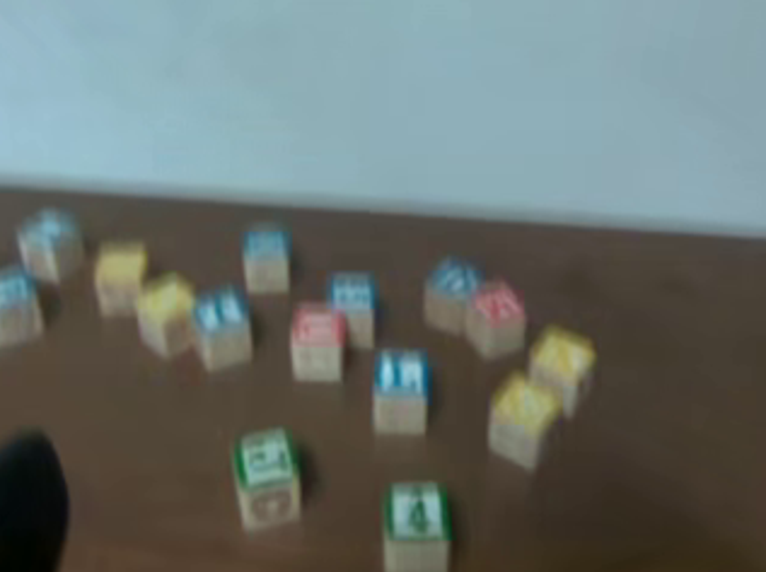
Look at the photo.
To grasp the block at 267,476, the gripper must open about 31 millimeters.
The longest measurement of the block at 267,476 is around 46 millimeters.
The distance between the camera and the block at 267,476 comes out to 393 millimeters.
